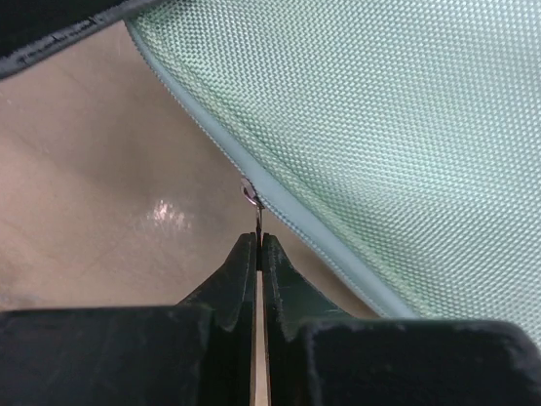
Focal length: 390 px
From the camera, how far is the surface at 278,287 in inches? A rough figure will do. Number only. 4
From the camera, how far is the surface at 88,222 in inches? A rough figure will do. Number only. 8
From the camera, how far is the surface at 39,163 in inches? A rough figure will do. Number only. 8
